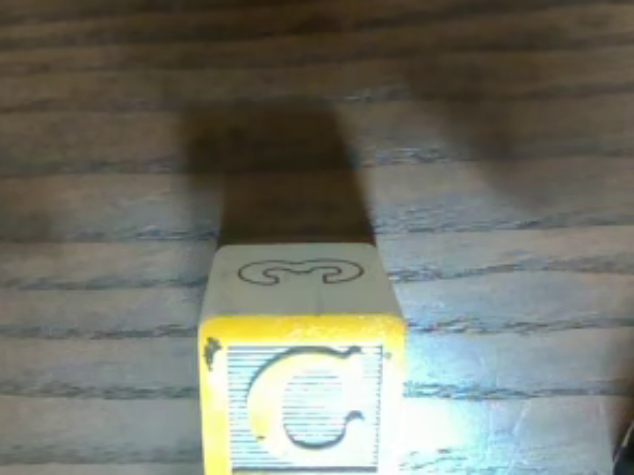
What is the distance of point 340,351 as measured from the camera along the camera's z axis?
99mm

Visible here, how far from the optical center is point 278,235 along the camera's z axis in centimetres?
12.6

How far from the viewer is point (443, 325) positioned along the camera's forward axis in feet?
0.44

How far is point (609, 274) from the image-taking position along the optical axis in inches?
5.20

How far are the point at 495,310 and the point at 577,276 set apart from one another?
0.02 metres

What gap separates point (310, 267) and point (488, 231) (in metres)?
0.04

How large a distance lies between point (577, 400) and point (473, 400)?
20 millimetres

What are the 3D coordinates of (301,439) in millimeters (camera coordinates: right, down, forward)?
(-2, 30, 104)

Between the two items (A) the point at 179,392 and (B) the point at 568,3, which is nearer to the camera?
(B) the point at 568,3

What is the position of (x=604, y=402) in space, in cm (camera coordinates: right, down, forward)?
(5.6, 3.2, 14.1)

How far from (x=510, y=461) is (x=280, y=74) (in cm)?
9.0

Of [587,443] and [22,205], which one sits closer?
[22,205]

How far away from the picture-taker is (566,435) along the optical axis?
5.64 inches

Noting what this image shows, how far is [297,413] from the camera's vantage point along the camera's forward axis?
103mm

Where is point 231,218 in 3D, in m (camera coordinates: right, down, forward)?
(-0.016, -0.003, 0.125)

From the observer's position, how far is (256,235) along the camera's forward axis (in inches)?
4.95

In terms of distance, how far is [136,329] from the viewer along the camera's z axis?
131mm

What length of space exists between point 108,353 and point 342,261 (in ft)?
0.16

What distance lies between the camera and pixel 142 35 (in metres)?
0.11

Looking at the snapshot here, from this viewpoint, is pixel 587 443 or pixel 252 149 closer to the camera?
pixel 252 149
